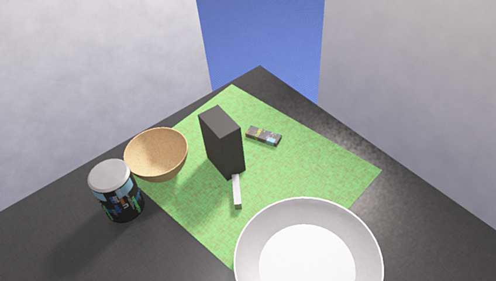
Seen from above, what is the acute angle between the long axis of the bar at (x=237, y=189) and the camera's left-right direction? 85°.
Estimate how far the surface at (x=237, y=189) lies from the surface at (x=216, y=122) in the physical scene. 135 millimetres.
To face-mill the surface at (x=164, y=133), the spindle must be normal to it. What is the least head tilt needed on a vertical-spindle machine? 75°.
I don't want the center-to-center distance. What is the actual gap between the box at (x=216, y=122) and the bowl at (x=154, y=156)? 32 millimetres.
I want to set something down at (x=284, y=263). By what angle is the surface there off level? 0°.
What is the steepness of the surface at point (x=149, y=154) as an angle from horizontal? 55°.
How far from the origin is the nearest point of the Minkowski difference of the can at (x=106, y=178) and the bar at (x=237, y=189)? 175 millimetres.
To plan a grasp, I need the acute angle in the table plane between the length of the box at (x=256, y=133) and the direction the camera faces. 58°.
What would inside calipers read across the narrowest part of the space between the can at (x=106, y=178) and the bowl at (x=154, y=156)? 6 millimetres.
